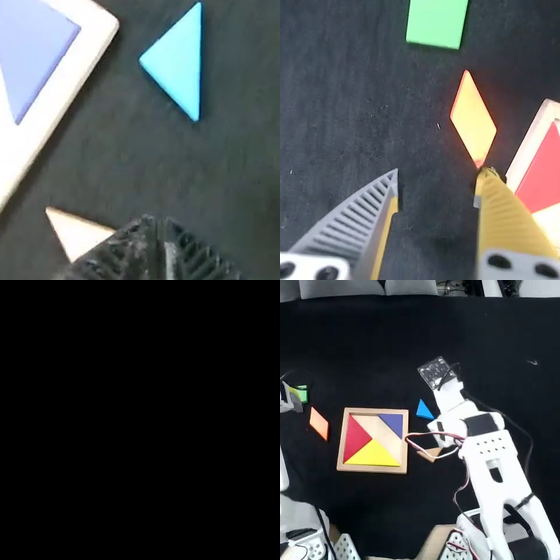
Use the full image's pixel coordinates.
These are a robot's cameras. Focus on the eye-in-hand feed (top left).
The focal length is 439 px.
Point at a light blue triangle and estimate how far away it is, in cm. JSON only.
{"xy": [181, 58], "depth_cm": 18.0}
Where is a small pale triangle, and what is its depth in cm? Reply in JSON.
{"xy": [78, 233], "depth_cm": 18.4}
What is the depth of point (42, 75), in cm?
17.6
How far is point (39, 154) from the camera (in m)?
0.184
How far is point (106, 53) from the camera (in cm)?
18.4
